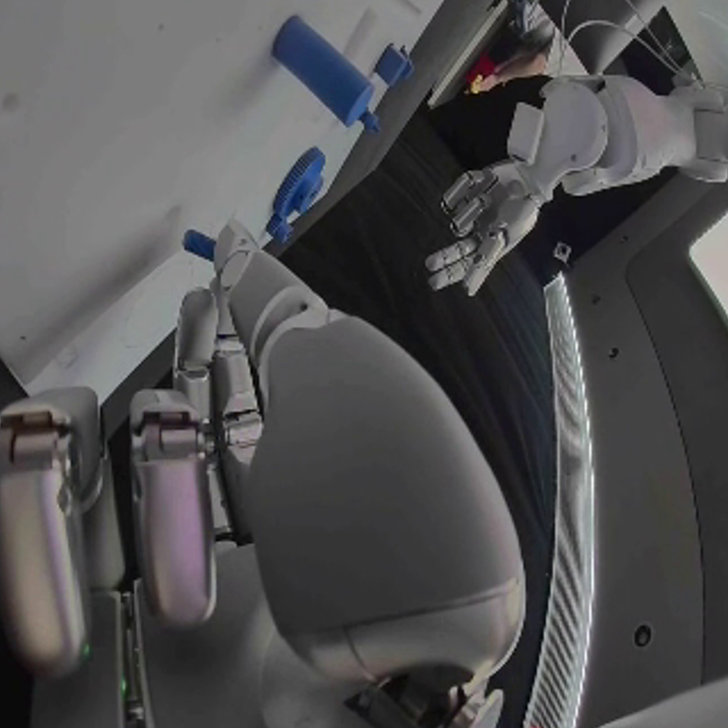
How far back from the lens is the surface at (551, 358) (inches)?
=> 83.3 inches
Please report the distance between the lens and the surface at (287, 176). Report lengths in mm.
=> 221 millimetres
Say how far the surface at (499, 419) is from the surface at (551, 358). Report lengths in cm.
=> 117.5 centimetres
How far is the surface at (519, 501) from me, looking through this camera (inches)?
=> 48.0 inches
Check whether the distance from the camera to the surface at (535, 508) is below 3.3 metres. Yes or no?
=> yes
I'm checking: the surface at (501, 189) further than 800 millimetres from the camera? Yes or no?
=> no
